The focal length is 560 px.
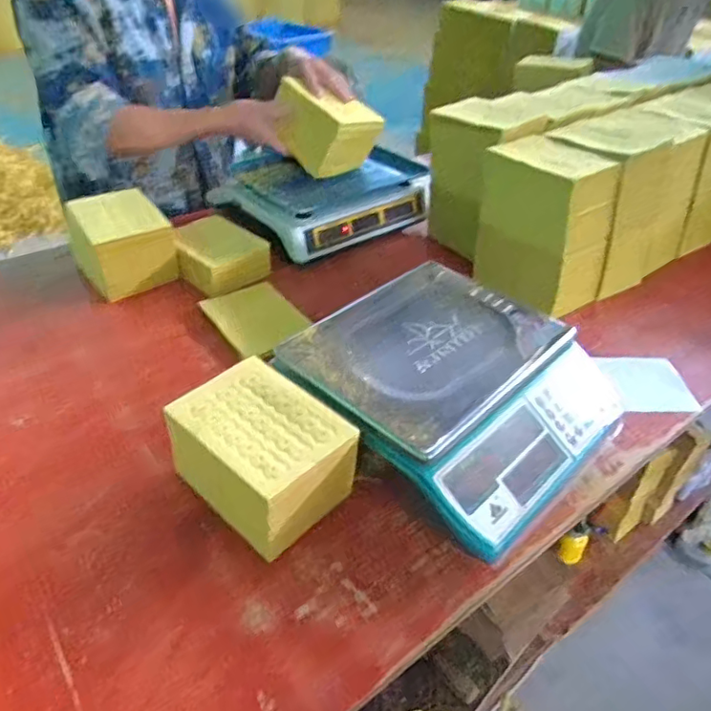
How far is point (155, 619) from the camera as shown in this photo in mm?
505

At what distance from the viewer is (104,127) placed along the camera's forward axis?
944mm

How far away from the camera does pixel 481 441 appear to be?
56.7 centimetres

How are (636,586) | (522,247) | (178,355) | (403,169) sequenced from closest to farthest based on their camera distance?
(178,355)
(522,247)
(403,169)
(636,586)

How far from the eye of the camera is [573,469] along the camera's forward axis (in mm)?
622

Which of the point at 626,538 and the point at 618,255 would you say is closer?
the point at 618,255

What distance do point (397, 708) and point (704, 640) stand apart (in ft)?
2.807

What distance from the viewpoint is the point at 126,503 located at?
599 mm

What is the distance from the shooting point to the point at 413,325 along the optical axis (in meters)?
0.673

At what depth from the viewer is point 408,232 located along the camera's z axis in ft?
3.524

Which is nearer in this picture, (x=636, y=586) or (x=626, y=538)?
(x=626, y=538)

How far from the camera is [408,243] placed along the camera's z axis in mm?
1055

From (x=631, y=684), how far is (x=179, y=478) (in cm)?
121.6

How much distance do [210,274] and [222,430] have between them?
372 millimetres

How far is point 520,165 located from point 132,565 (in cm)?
70.4

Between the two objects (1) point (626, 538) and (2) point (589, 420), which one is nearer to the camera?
(2) point (589, 420)

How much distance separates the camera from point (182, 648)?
488 mm

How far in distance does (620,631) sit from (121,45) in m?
1.596

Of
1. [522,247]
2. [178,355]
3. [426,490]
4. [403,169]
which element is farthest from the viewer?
[403,169]

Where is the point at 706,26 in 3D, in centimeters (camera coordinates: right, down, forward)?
(118.6, -111.2, 190.5)

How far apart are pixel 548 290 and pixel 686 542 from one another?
43.53 inches

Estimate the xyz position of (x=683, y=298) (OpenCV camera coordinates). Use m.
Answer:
(0.668, -0.116, 1.148)

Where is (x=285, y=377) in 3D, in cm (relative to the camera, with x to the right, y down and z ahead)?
(-7.4, 2.4, 59.5)
